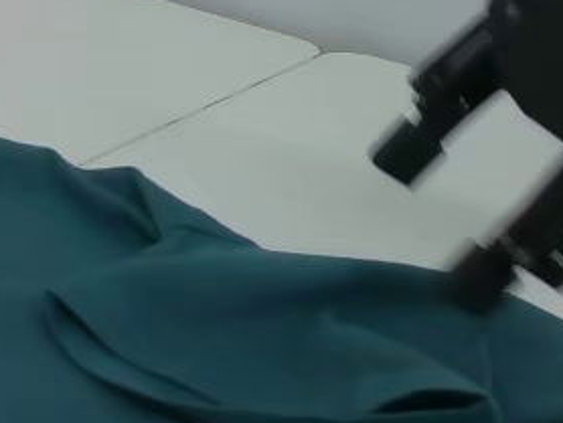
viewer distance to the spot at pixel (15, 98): 70.0 cm
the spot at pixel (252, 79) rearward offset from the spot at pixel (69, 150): 15.6 cm
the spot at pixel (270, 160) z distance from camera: 67.0 cm
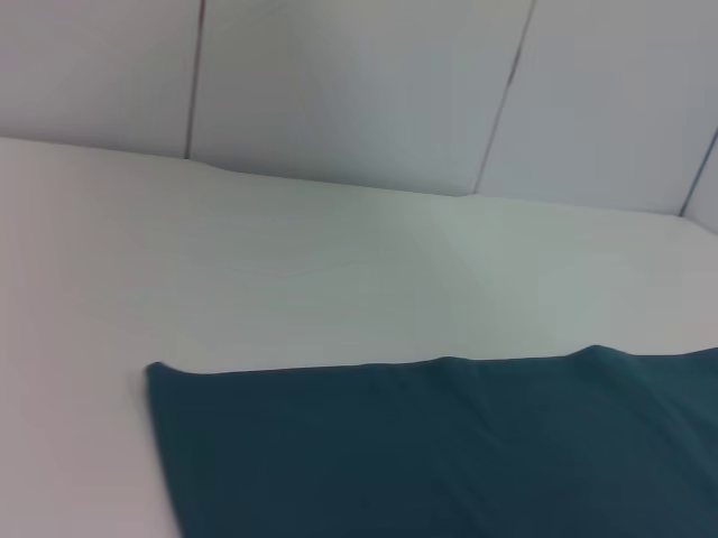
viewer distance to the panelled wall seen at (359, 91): 84.5 cm
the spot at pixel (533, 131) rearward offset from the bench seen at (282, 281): 34.9 cm
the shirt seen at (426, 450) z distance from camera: 42.8 cm
